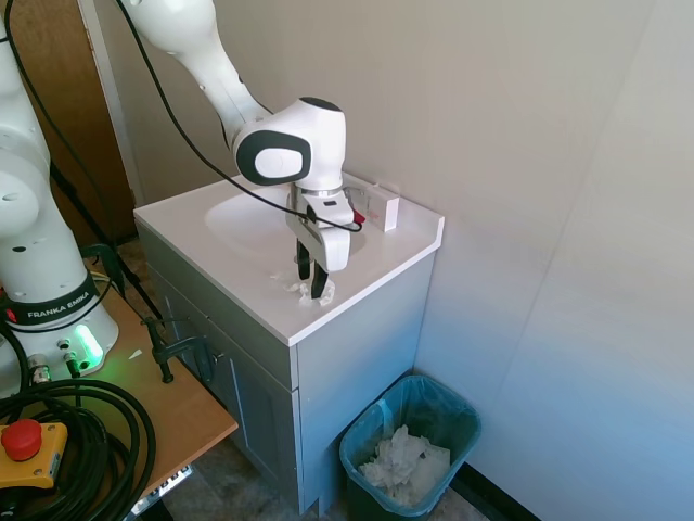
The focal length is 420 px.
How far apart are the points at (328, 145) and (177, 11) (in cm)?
25.4
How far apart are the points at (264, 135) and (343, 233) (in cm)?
19.1
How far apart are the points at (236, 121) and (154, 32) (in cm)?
18.1
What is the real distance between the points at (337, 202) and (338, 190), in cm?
2.5
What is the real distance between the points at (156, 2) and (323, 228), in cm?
35.4
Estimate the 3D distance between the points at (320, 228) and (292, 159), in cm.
11.6
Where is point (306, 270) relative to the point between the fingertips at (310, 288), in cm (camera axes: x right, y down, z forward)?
-1.0, -3.3, 1.6
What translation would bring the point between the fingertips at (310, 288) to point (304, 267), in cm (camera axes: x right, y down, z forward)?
-1.4, -4.0, 0.9
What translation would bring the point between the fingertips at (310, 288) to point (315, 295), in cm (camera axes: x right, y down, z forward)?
1.2, 1.1, -4.1
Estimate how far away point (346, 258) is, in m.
0.693
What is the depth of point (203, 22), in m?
0.518
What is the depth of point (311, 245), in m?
0.731
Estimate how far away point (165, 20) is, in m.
0.488
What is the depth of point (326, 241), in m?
0.664
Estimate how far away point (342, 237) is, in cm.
67.5
